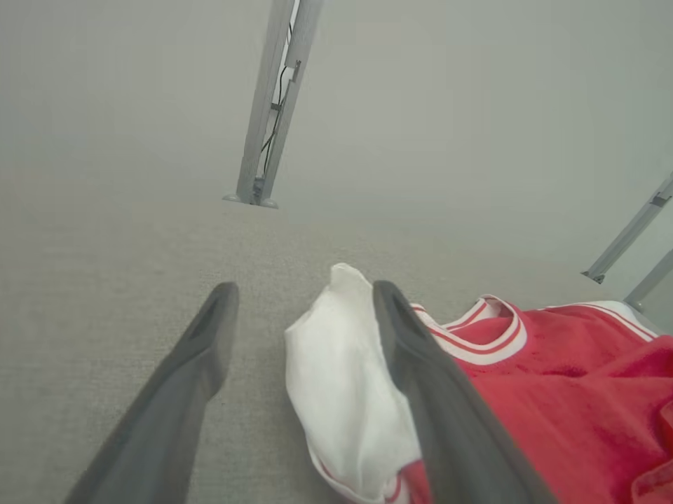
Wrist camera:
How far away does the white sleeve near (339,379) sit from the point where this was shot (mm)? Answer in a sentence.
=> From where the picture was taken, the white sleeve near (339,379) is about 166 mm away.
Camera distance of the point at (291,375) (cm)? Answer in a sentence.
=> Looking through the camera, the point at (291,375) is about 16.8 cm away.
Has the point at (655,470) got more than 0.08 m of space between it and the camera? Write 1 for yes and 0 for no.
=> 1
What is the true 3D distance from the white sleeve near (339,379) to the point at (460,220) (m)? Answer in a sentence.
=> Taking depth into account, the white sleeve near (339,379) and the point at (460,220) are 0.753 m apart.
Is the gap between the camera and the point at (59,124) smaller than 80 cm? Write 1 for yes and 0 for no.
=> 1
